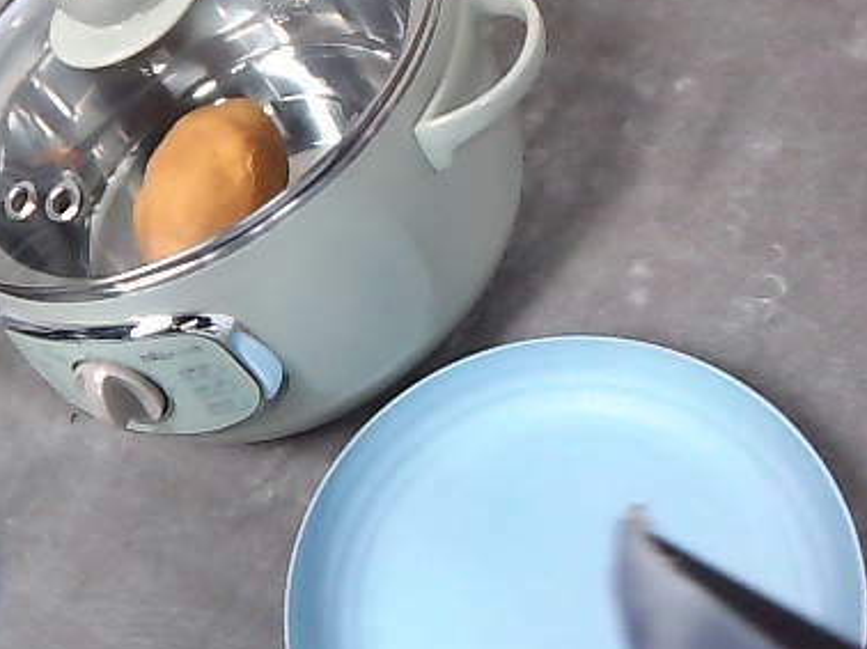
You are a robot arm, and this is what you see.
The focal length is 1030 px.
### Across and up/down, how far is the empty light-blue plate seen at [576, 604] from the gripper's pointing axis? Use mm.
98 mm right, then 149 mm down

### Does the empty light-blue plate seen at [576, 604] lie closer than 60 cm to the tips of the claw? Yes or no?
Yes

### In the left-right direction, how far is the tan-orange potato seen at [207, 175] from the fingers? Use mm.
40 mm left

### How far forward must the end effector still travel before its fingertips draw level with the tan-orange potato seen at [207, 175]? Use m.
0.311 m

